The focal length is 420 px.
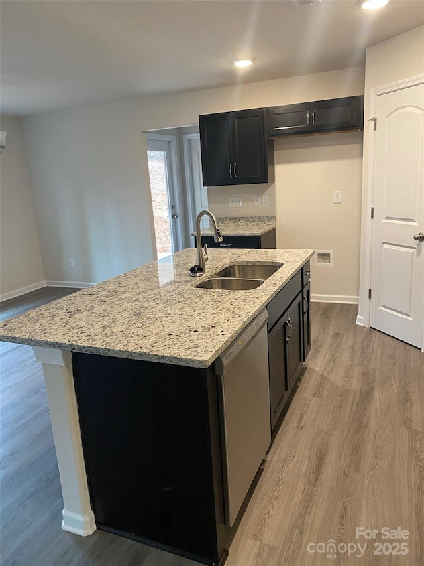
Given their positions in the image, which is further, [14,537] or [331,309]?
[331,309]

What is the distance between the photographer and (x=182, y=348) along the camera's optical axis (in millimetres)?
1474

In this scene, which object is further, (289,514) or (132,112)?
(132,112)

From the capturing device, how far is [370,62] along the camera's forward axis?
3516 mm

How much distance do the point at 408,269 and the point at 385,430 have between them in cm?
154

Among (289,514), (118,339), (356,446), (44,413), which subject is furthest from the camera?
(44,413)

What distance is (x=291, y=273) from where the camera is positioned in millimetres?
2473

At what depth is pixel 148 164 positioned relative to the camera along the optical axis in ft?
17.7

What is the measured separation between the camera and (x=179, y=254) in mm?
3348

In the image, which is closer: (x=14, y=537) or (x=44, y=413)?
(x=14, y=537)

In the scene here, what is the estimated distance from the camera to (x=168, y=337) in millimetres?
1580

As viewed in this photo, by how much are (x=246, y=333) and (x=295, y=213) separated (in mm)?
3228

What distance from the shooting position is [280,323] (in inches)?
92.5

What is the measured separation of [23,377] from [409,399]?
288 centimetres

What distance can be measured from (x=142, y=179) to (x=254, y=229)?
1.72 m

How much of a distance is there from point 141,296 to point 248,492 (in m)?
1.09

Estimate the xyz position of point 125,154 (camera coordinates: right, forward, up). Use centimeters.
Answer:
(-111, 541, 164)

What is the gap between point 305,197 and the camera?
4.65 m

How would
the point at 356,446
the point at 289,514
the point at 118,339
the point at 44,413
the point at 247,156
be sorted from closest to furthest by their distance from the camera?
the point at 118,339 < the point at 289,514 < the point at 356,446 < the point at 44,413 < the point at 247,156

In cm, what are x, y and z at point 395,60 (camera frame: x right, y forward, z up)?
(143, 330, 173)

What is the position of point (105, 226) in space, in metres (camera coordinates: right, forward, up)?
(-1.45, 5.79, 0.77)

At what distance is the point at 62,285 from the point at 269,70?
416 cm

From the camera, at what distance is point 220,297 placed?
2090 mm
